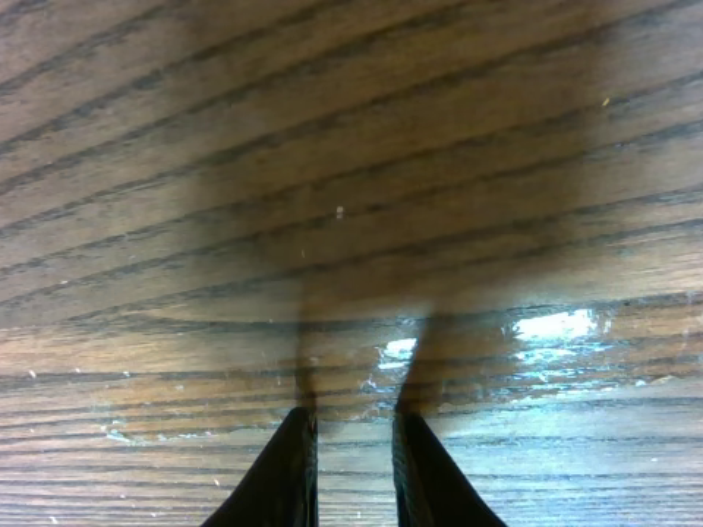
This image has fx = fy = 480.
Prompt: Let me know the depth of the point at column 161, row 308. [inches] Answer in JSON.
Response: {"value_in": 3.7}

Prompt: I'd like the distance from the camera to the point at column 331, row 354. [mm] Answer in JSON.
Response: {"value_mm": 91}

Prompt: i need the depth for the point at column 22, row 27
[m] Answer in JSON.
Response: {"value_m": 0.073}

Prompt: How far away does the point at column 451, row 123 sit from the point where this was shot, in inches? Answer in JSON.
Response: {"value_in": 2.6}

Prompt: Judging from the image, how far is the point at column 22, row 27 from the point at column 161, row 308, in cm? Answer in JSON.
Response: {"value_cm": 5.1}

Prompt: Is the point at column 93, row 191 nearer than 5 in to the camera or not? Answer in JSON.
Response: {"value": true}

